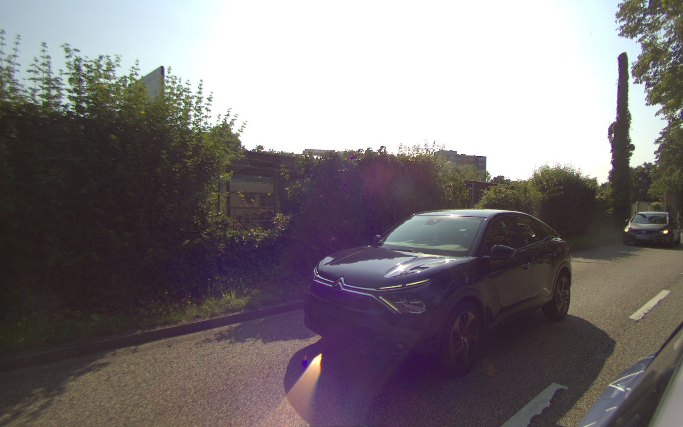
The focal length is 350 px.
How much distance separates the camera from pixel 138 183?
5.04m

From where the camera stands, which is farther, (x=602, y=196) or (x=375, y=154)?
(x=602, y=196)

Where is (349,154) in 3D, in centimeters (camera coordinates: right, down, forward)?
(27, -113, 762)

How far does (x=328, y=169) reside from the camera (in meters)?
7.12

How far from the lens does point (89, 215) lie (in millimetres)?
4743

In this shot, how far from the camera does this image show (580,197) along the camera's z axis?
54.6 feet

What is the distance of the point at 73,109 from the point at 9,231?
1703 mm

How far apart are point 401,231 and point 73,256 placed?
14.0 ft

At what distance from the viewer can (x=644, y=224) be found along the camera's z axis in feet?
53.1

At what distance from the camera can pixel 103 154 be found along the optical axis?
478cm

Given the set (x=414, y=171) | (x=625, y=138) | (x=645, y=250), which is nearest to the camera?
(x=414, y=171)

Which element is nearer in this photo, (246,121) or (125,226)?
(125,226)

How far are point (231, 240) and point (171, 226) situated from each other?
103cm

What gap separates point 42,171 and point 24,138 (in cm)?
52

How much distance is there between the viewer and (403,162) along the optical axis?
8292 millimetres

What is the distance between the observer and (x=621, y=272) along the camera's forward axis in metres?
8.69

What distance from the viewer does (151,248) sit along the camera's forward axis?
501 centimetres

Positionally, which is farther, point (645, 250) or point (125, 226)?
point (645, 250)

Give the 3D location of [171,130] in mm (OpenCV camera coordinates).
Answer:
(-2618, -1196, 5583)

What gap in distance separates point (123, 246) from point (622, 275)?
33.8 feet

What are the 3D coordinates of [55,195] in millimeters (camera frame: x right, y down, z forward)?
(-3477, -170, 4359)

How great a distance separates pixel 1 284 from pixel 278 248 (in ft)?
12.2

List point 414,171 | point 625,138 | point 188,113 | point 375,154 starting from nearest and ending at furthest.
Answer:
point 188,113 < point 375,154 < point 414,171 < point 625,138
